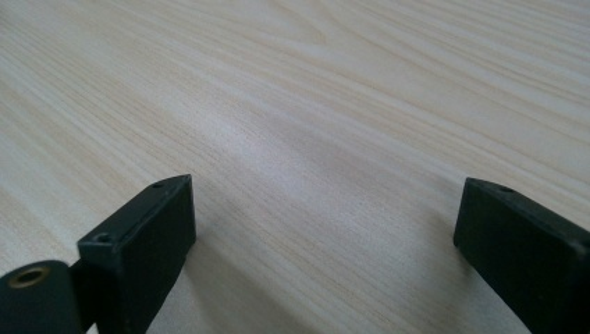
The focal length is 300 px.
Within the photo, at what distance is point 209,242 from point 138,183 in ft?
0.118

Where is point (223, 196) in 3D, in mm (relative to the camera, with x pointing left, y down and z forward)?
(25, 11, 108)

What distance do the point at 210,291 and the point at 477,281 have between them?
0.083 meters

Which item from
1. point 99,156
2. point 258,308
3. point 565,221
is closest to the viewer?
point 565,221

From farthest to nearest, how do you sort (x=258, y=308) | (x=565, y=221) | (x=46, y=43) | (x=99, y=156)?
(x=46, y=43) → (x=99, y=156) → (x=258, y=308) → (x=565, y=221)

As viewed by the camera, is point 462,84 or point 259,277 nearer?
point 259,277

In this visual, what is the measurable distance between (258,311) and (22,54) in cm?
16.0

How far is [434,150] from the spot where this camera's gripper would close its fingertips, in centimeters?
4.7

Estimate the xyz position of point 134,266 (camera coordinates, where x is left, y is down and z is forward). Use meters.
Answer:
(0.030, 0.019, 0.057)

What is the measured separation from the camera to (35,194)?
0.108 metres

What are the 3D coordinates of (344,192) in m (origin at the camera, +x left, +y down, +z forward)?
(-0.018, 0.009, 0.109)

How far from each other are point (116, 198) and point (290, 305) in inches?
2.81

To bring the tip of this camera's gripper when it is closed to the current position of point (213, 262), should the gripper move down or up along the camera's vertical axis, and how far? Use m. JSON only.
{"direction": "down", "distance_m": 0.024}

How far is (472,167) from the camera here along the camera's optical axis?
4.47 inches

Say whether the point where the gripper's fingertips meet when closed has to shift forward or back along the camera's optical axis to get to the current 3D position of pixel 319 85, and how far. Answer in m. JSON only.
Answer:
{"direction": "forward", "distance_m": 0.020}

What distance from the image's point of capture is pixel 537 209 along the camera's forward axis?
6.7 cm

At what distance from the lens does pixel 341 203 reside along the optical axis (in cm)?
10.7

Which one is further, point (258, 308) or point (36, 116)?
point (36, 116)

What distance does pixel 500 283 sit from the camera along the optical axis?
0.072m

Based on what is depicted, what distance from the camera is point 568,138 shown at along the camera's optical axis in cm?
11.9

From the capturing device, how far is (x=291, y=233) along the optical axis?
0.102 m

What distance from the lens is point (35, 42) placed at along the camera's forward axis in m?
0.146

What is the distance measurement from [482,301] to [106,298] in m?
0.100

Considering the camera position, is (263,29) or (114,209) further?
(263,29)

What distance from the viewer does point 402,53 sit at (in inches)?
5.61

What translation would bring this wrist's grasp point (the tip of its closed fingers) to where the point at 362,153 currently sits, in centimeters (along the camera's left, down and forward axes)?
(-1.7, -1.2, 0.4)

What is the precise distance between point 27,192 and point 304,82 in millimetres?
114
